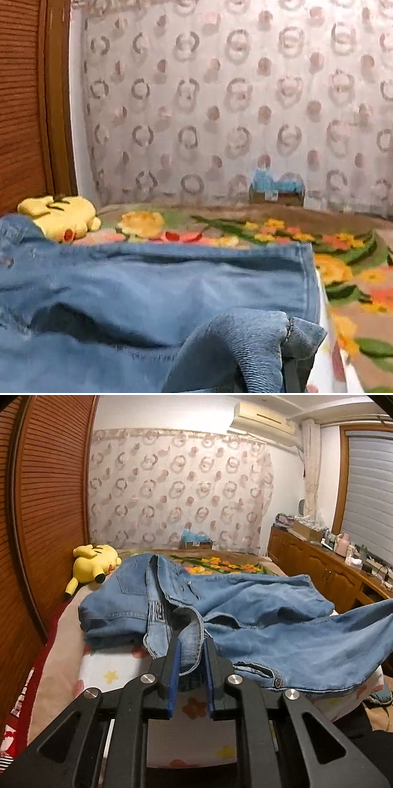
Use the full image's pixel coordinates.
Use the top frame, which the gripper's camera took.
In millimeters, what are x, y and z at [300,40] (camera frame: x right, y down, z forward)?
(561, -972, 1918)

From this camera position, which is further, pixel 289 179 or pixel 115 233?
pixel 289 179

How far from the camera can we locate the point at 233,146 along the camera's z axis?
218.7cm

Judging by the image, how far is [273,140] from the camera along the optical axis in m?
2.114

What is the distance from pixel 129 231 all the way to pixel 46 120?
640 millimetres

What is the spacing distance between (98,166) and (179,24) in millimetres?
1113

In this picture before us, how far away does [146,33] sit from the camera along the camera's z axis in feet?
7.034

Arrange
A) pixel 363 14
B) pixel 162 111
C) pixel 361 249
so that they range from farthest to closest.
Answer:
pixel 162 111
pixel 363 14
pixel 361 249

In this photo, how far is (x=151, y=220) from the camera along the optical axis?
1516mm

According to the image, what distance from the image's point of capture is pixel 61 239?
127.0cm

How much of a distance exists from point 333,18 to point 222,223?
1.424 m

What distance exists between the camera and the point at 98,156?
245.8 centimetres

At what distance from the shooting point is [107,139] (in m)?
2.405

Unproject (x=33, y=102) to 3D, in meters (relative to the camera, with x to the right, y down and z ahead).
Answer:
(-0.706, -0.435, 1.373)

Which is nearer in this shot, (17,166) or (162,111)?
(17,166)

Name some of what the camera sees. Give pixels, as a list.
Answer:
- jeans (40,345)
- floral blanket (387,300)

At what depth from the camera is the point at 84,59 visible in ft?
7.532

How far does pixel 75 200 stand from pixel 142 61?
1.163 m
